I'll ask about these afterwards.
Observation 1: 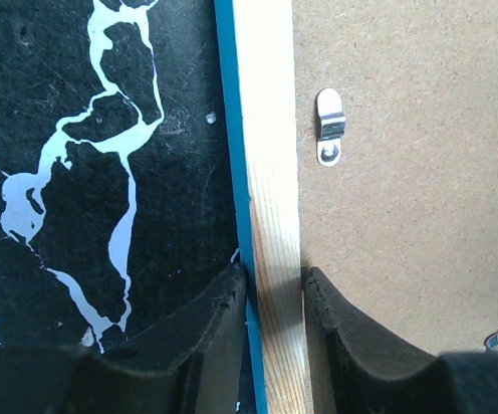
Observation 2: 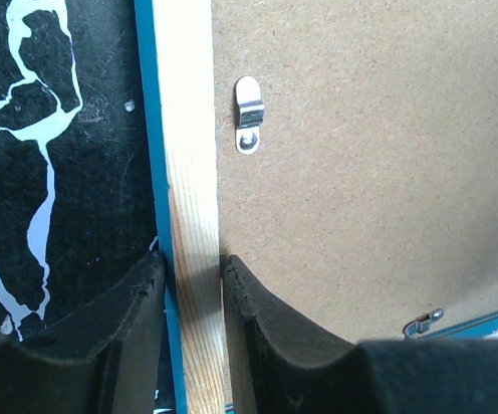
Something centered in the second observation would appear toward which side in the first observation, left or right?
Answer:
right
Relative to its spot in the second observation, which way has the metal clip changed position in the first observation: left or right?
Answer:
right
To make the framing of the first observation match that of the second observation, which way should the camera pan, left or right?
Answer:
right
